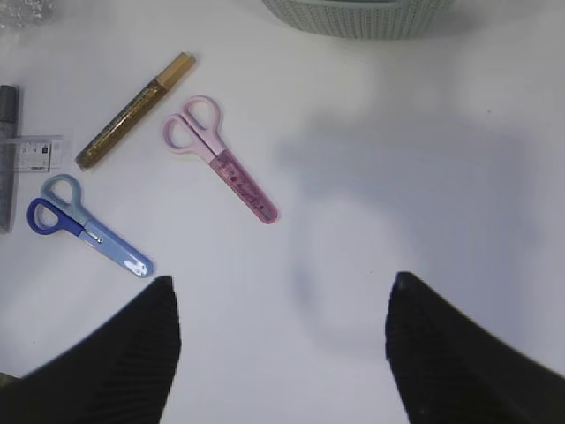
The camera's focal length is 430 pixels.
### Determine whether the blue scissors at pixel [84, 233] is positioned to the right of the gripper in the frame. True or false?
False

### Left or right: where is the gold glue relative to the jaws?
Left

### how far is the hand from the pink scissors at pixel [222, 159] at the finger tips
236 mm

### Along the approach axis only, how far from the fingertips to the blue scissors at pixel [84, 233]?
221 mm

### Give the along-axis distance from the fingertip plane to the gold glue.
259 mm

